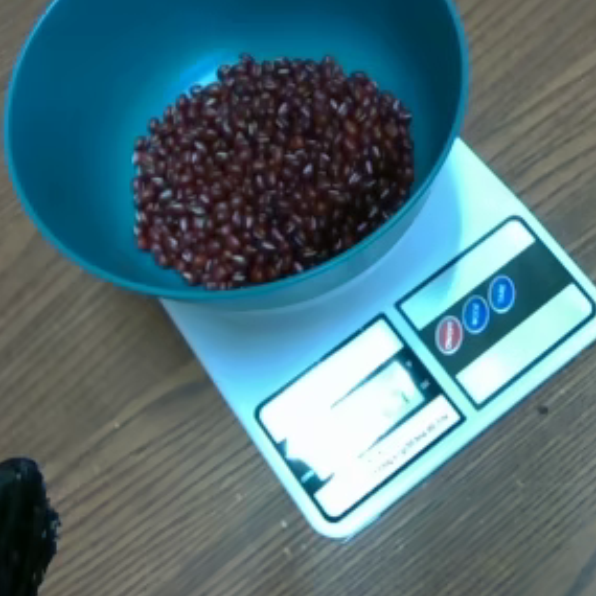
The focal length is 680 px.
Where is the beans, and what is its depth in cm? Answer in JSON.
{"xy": [272, 164], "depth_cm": 27.8}
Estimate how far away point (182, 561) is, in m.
0.276
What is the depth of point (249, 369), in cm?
28.6
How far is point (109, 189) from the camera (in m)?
0.283
